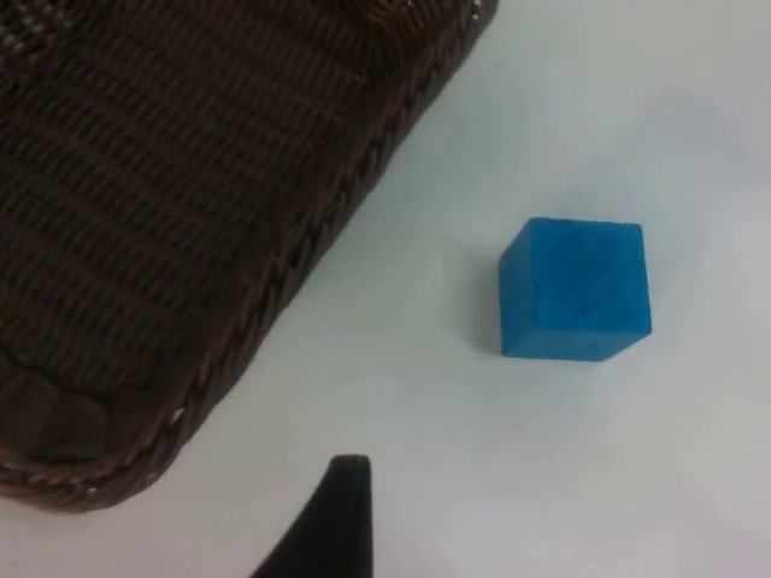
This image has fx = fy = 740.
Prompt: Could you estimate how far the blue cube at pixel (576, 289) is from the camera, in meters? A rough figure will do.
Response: About 0.30 m.

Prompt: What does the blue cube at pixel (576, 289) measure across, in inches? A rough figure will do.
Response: About 3 in.

